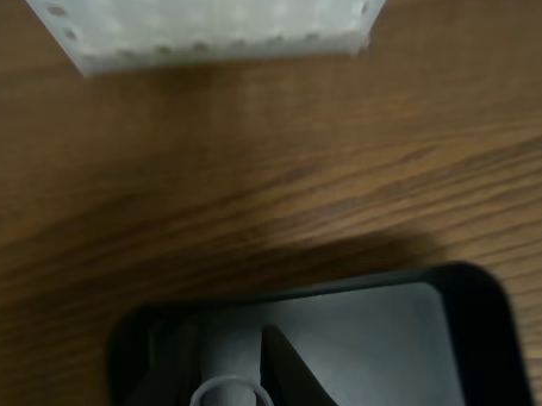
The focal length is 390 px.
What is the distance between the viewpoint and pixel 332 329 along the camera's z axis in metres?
0.220

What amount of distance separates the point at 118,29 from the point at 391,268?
21.0 cm

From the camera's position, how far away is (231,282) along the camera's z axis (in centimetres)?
22.1

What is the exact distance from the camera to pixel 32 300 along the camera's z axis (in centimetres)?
21.0

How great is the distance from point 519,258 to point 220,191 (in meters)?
0.182

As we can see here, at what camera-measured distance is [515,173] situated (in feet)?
0.838

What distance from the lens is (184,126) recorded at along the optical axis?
0.792 feet

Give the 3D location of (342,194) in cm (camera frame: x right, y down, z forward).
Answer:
(4.2, -0.5, 23.8)

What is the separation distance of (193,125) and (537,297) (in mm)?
228

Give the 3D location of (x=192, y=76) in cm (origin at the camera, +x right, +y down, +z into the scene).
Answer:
(-5.2, -8.3, 24.9)

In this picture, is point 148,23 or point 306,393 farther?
point 148,23

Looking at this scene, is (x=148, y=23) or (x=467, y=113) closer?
(x=148, y=23)

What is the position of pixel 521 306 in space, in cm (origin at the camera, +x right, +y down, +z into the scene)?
(14.3, 6.0, 23.9)

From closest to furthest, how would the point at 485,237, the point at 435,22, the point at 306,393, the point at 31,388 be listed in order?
the point at 306,393, the point at 31,388, the point at 485,237, the point at 435,22

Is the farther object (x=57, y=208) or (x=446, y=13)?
(x=446, y=13)

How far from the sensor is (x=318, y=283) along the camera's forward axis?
0.738ft

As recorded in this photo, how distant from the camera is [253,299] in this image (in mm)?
218

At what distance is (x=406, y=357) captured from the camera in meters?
0.220

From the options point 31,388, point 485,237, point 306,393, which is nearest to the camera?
point 306,393

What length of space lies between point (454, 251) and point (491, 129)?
0.084m

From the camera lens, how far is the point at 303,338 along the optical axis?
21.8 cm

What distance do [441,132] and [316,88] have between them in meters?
0.083

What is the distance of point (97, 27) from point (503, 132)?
0.256 meters
